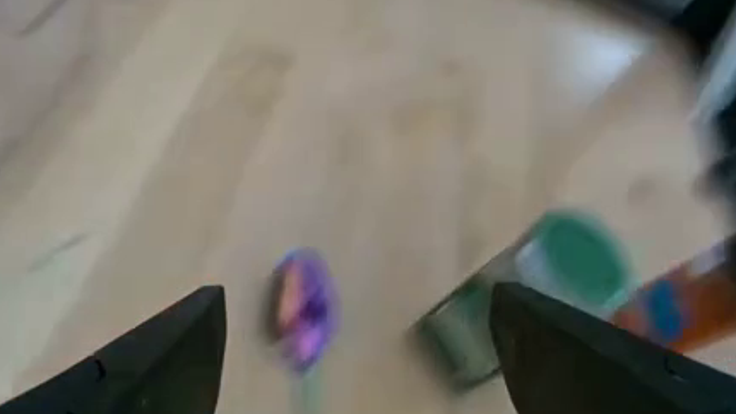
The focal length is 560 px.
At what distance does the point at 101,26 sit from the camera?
0.329 meters

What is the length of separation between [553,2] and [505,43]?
0.117 meters

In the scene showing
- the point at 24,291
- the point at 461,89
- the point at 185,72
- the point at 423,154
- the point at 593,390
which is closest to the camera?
the point at 593,390

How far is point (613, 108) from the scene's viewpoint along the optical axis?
503 millimetres

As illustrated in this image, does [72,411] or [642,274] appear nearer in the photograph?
[72,411]

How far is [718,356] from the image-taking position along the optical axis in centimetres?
38.6

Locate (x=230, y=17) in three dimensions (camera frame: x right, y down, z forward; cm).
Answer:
(-9.7, -13.2, 37.9)

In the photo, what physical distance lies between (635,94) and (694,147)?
67 mm

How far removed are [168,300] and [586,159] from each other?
0.334 metres

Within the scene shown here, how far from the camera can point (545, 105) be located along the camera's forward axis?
0.466 m

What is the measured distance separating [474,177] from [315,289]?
16.3cm

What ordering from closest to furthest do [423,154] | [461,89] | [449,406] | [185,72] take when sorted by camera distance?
1. [449,406]
2. [185,72]
3. [423,154]
4. [461,89]

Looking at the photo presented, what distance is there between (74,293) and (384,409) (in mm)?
157

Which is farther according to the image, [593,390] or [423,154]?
[423,154]

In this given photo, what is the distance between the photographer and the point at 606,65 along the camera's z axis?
541 millimetres

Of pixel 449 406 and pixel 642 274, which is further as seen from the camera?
pixel 642 274

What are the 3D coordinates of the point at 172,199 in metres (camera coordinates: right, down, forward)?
(-0.105, -0.004, 0.286)

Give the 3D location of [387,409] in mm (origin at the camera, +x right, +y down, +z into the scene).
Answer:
(9, 99, 274)

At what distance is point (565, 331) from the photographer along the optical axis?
8.4 cm

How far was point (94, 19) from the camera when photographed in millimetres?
331

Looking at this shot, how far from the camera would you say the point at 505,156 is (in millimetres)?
413

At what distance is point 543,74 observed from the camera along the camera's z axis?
0.490 meters

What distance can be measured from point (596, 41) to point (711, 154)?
144mm
